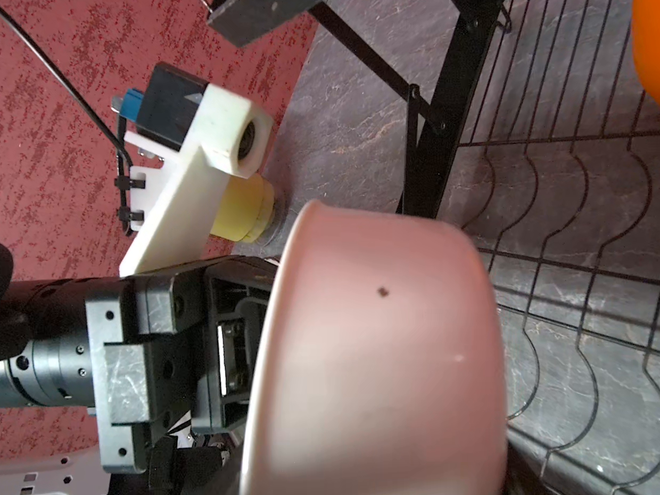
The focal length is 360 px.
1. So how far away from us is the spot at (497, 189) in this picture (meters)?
0.29 m
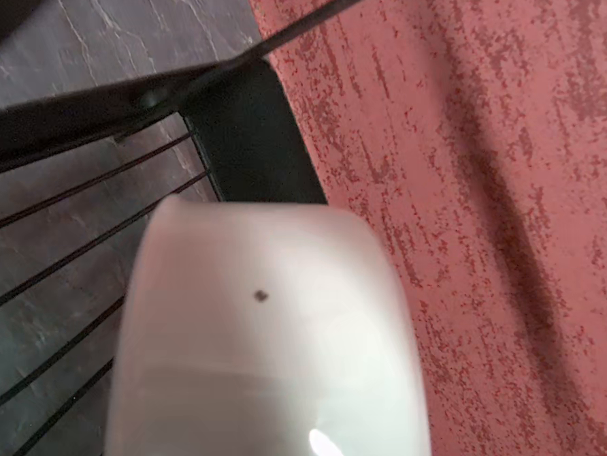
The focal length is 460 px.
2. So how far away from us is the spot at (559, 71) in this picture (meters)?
0.29 m
